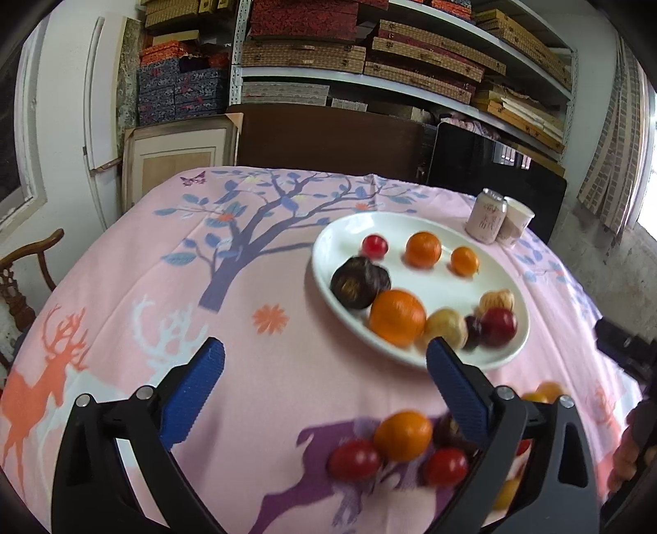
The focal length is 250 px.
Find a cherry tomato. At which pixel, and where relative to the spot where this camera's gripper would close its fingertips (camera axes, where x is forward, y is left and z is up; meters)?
(375, 245), offset (0.151, -0.057, 0.063)

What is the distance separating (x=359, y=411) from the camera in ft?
0.53

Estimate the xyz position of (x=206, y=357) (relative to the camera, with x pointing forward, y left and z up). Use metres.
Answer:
(0.097, 0.051, -0.038)

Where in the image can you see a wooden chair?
(22, 316)

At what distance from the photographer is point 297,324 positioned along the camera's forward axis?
21.8 cm

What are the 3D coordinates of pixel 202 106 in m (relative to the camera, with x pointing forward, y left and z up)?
(0.942, 0.599, 0.807)

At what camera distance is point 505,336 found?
7.39 inches

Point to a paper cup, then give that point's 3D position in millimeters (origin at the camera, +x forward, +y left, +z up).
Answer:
(516,220), at (366, -360, 95)

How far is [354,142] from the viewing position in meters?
1.01

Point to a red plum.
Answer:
(498, 327)

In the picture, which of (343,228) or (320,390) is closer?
(320,390)

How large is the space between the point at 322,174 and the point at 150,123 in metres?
1.18

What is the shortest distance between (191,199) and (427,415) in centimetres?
45.6

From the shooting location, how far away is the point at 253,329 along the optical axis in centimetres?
20.8

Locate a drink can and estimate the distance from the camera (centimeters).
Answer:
(485, 216), 37.7 centimeters

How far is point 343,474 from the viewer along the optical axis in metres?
0.11

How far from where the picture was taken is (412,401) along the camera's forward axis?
17.0 centimetres

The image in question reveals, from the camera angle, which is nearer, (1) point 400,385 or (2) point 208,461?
(2) point 208,461

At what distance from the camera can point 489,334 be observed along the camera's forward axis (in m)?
0.20

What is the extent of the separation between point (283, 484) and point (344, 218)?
0.28m

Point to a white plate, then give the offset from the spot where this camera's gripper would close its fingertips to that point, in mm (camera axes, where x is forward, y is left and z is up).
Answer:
[329, 247], offset (142, -5, 60)

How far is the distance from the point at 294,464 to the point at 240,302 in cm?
15.3

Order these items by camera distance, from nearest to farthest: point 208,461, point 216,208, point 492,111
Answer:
point 208,461, point 216,208, point 492,111
